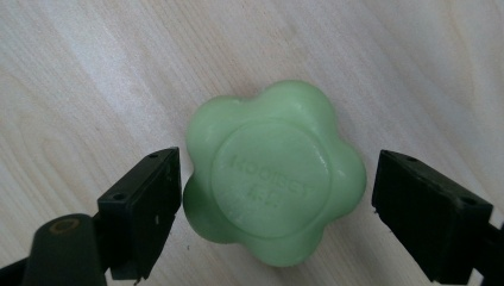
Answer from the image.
<question>width of the soap?
A) 31mm
B) 57mm</question>
<answer>B) 57mm</answer>
<question>The soap — depth?
A) 81mm
B) 48mm</question>
<answer>A) 81mm</answer>
